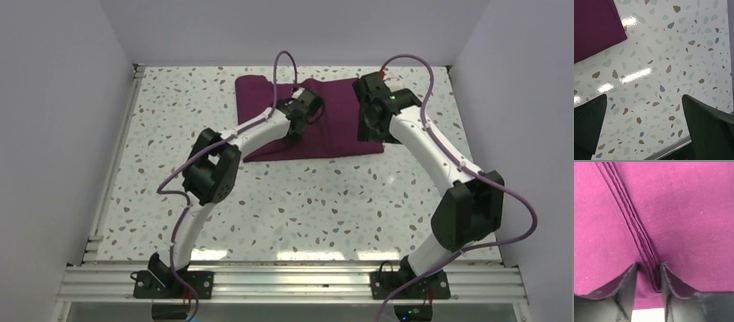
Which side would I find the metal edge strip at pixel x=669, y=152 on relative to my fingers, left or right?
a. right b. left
a. right
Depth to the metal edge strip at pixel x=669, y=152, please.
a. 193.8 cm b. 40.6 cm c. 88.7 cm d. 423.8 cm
b. 40.6 cm
